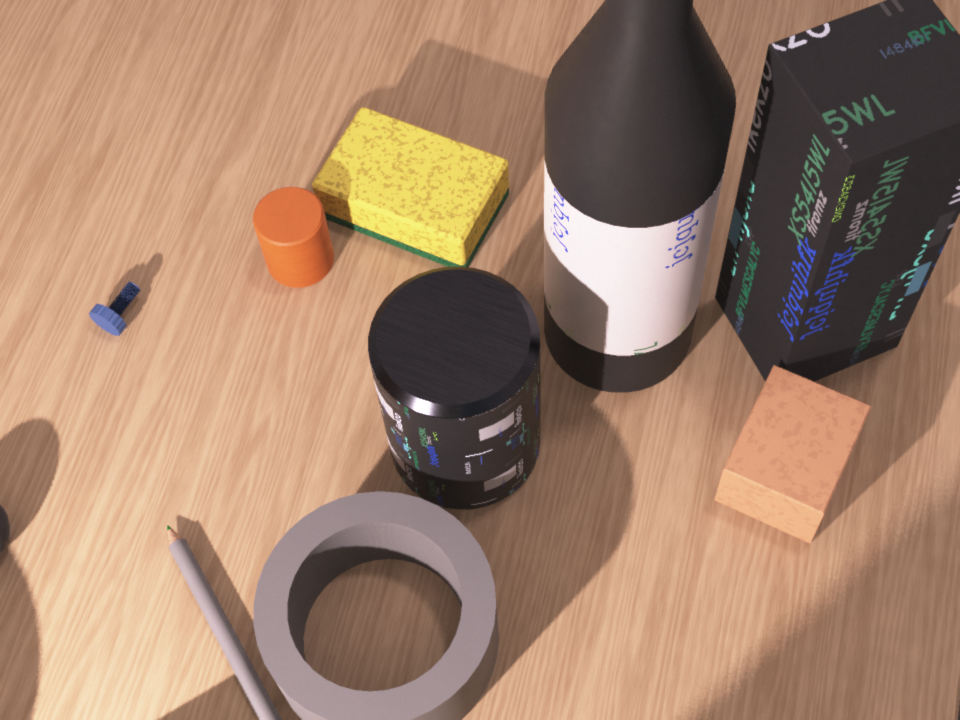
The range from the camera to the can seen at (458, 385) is 23.3 inches.
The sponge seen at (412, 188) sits 28.9 inches from the camera.
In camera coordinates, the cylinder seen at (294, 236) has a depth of 27.9 inches.
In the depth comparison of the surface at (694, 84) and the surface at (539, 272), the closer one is the surface at (694, 84).
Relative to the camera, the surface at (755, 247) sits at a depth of 25.7 inches.
